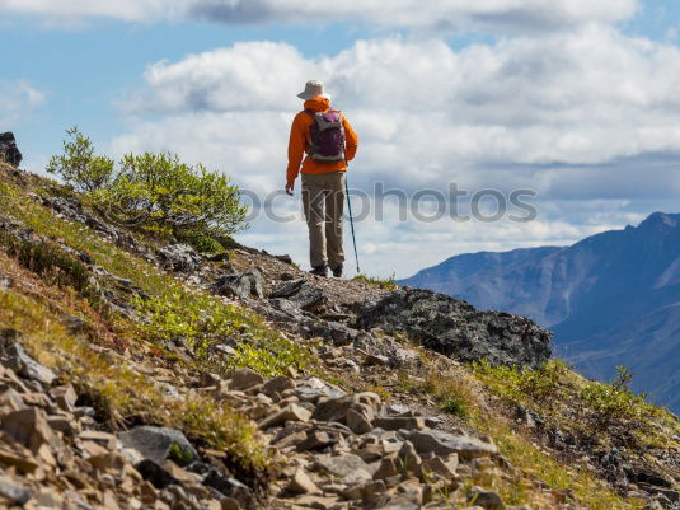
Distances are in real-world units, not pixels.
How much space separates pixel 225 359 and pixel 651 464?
10727 mm

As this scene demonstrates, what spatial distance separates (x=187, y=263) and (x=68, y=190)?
6239 millimetres

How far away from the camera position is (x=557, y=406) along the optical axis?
73.6 feet

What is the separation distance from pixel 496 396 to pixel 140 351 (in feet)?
29.3

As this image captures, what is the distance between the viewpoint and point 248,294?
22.3 meters

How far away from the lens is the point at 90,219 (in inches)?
1003

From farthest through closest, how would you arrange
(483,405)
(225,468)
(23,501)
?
(483,405)
(225,468)
(23,501)

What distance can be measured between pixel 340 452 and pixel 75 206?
16456 mm

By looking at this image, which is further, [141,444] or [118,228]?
[118,228]

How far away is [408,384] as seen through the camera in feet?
57.6

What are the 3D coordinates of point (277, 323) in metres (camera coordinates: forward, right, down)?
(19.97, -1.20, 1.31)

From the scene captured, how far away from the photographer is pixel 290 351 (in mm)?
16637

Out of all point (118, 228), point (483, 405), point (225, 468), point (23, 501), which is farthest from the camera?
point (118, 228)

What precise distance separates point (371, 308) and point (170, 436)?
13286mm

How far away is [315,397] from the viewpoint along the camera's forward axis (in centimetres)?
1379

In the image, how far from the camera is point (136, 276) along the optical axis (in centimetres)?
1871

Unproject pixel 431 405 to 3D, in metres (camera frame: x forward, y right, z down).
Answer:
(16.89, 1.47, 2.41)

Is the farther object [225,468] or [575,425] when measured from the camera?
[575,425]

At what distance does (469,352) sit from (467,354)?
6 cm

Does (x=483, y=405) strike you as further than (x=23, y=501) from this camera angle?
Yes

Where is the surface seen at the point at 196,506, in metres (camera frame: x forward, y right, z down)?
(9.33, -1.28, 2.24)

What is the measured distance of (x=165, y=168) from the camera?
2881cm

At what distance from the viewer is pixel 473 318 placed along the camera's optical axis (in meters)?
23.4
